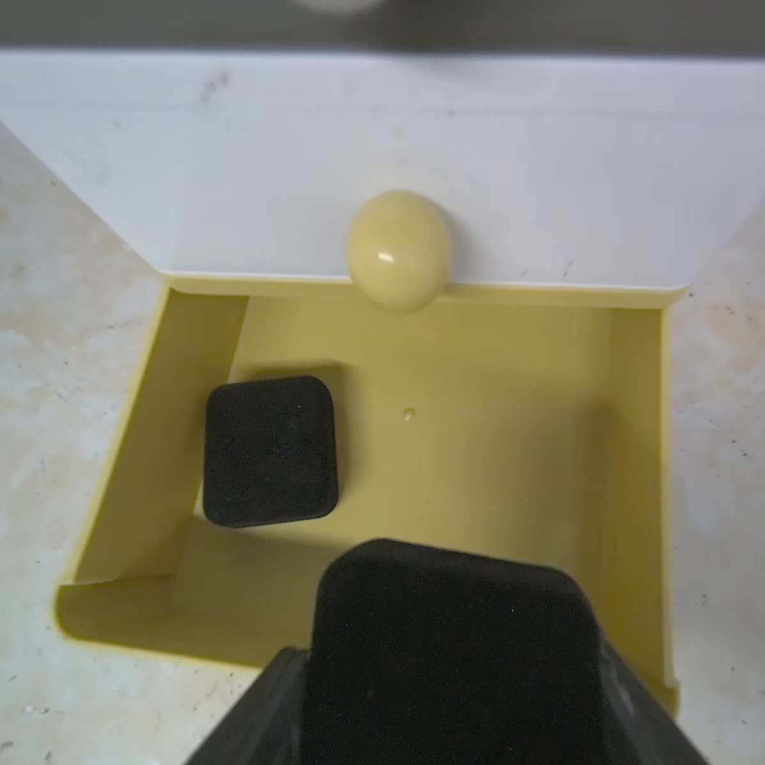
**Question:** Does the yellow knob have to move farther from or closer to the camera to get to the yellow plastic drawer @ (502, 418)?
**Answer:** farther

**Question:** Which vertical direction in the frame gets the yellow knob over to the yellow plastic drawer @ (502, 418)?
**Answer:** down

**Question:** Does the yellow knob measure under 0.015 m across?
**Answer:** nope

